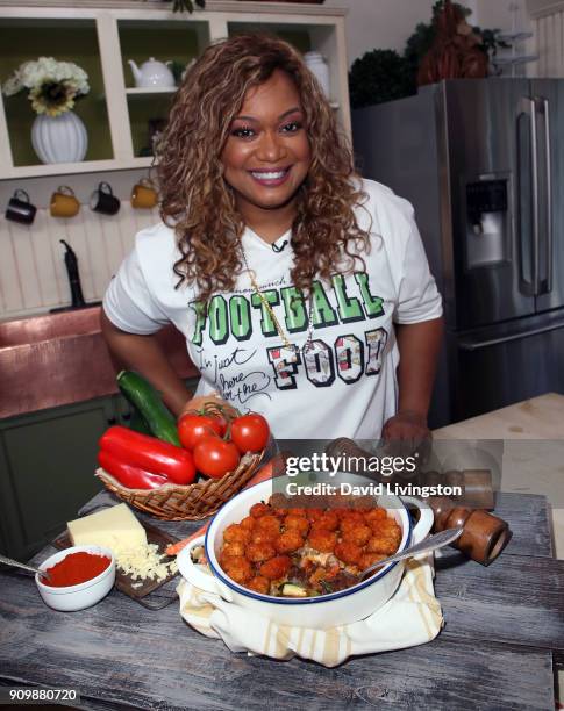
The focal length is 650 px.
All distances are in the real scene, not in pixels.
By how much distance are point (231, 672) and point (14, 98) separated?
100 inches

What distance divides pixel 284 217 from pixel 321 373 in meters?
0.35

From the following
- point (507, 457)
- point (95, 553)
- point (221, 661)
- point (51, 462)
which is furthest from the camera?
point (51, 462)

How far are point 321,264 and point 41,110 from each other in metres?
1.59

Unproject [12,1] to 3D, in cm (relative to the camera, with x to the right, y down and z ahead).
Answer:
(-93, -121, 221)

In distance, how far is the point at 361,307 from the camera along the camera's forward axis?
138 cm

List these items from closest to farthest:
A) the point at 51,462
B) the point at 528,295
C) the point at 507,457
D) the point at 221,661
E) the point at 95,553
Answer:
the point at 221,661 → the point at 95,553 → the point at 507,457 → the point at 51,462 → the point at 528,295

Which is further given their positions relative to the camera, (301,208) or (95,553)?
(301,208)

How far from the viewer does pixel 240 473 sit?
101 cm

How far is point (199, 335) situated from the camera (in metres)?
1.38

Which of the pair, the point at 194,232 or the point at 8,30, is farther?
the point at 8,30

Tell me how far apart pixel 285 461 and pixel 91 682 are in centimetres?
40

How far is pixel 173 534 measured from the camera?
3.18ft

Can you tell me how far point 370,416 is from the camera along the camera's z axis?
1.45 metres

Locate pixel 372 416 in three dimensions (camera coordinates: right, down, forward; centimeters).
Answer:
(20, 14, 146)

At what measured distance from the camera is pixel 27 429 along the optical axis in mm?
2172

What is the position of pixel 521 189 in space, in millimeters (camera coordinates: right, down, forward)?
(1031, -713, 2779)

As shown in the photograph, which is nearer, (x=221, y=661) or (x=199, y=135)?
(x=221, y=661)

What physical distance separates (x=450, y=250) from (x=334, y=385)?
4.90 feet

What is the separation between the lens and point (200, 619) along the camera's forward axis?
0.73 metres

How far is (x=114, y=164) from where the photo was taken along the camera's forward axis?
2.47 m

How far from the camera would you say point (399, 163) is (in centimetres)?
287

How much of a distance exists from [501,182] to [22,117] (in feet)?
6.53
